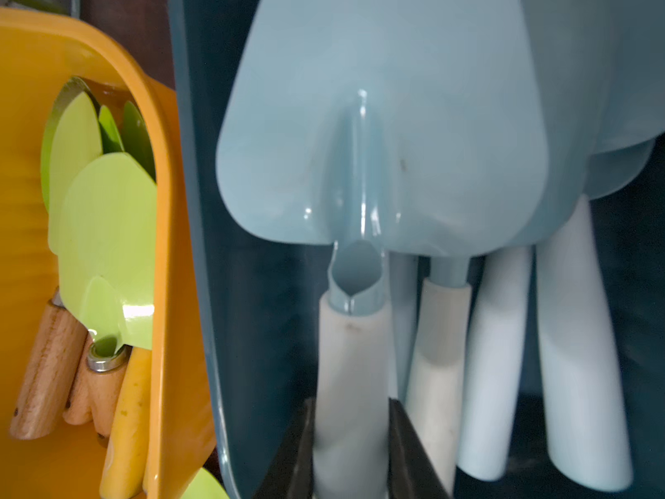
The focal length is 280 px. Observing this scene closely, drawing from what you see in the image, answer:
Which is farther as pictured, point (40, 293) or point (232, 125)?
point (40, 293)

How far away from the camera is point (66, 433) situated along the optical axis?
0.204 metres

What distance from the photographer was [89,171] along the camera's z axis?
0.149 metres

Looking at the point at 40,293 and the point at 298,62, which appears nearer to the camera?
the point at 298,62

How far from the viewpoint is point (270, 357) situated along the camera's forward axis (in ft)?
0.439

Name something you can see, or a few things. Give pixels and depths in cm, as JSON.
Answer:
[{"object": "pale blue shovel", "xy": [373, 142], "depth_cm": 5.9}]

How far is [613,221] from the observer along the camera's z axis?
0.108 m

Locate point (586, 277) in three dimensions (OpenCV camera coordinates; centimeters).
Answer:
(9.2, 0.9, 9.5)

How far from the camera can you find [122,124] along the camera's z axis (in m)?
0.148

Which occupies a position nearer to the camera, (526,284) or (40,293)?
(526,284)

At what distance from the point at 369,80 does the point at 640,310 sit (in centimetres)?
12.7

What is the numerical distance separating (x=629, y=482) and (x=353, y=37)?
6.36 inches

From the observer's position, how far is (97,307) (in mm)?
165

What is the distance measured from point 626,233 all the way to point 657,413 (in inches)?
2.41

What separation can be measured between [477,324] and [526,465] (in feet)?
0.260

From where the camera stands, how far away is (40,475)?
0.604ft

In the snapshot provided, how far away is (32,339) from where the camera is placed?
8.14 inches

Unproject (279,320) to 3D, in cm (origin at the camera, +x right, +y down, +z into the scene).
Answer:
(-2.6, 3.3, 14.1)
